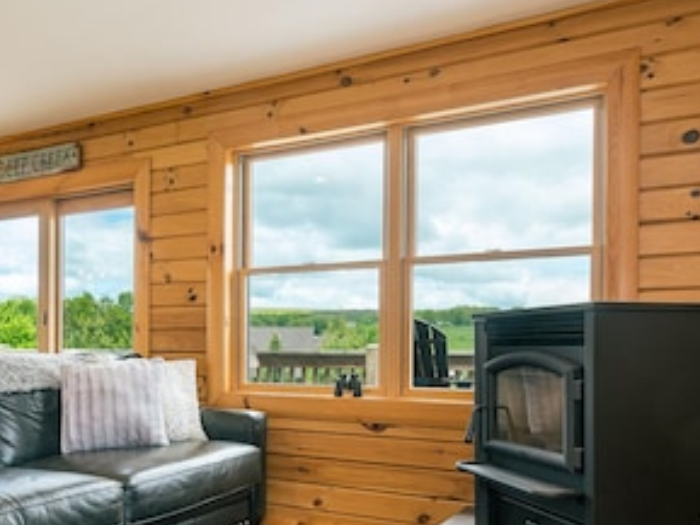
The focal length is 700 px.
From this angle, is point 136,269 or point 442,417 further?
point 136,269

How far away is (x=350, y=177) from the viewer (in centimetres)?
373

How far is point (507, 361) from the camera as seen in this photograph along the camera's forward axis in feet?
7.18

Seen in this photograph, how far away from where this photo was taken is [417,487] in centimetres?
323

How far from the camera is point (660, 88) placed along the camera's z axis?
3.01 metres

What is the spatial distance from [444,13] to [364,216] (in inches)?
39.8

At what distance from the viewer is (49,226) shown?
4.55 metres

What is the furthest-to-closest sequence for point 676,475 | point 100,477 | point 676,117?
point 676,117, point 100,477, point 676,475

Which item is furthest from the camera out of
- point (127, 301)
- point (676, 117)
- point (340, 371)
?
point (127, 301)

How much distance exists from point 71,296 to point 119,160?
3.28 feet

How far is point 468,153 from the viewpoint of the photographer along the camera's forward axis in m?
3.47

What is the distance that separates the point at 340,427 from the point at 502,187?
139 centimetres

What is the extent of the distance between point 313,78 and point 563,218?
4.76ft

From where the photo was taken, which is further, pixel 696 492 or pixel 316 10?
pixel 316 10

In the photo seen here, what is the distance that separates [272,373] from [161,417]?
2.64ft

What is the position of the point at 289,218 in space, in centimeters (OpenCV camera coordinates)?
(-35, -23, 386)

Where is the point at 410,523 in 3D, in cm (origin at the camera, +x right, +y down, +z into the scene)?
(28, 124, 322)

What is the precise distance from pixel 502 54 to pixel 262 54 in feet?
3.71

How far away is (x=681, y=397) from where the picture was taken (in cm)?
184

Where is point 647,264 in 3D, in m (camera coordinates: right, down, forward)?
(1.17, 0.03, 2.94)

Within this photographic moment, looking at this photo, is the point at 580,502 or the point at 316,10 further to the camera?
the point at 316,10

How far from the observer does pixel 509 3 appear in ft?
10.2

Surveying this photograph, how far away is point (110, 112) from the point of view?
14.1ft
